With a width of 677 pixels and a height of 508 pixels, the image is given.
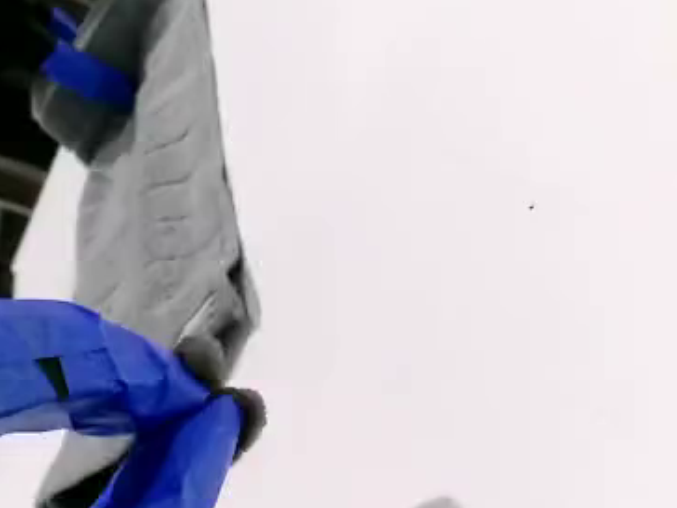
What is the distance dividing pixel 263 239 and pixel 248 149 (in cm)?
5.9

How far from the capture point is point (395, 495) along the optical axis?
183 millimetres

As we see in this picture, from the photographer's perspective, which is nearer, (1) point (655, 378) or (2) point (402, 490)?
(1) point (655, 378)

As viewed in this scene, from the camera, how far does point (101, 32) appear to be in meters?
0.549

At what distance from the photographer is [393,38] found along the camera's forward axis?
10.11 inches

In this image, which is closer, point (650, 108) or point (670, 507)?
point (670, 507)

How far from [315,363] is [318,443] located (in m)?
0.025

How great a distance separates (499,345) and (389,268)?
0.052 m

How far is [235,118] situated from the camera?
36.8 cm

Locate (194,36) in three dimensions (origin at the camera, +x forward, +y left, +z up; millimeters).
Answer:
(469, 79, 119)

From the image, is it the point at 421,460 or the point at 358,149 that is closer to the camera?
the point at 421,460

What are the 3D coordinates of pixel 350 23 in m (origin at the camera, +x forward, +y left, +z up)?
(0.288, -0.004, 0.077)

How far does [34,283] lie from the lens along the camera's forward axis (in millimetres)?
749

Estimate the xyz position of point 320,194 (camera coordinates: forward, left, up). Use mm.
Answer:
(266, 6, 19)

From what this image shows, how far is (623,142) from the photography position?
0.162 m

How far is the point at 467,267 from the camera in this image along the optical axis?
0.188m

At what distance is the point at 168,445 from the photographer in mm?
118

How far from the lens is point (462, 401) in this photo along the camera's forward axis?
17.5 cm

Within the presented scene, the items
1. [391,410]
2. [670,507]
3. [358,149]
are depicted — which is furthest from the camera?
[358,149]

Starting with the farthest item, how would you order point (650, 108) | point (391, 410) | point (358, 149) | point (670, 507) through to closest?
1. point (358, 149)
2. point (391, 410)
3. point (650, 108)
4. point (670, 507)

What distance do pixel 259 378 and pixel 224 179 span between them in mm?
118

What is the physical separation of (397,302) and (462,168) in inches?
1.40

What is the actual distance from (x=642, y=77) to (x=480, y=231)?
0.149 feet
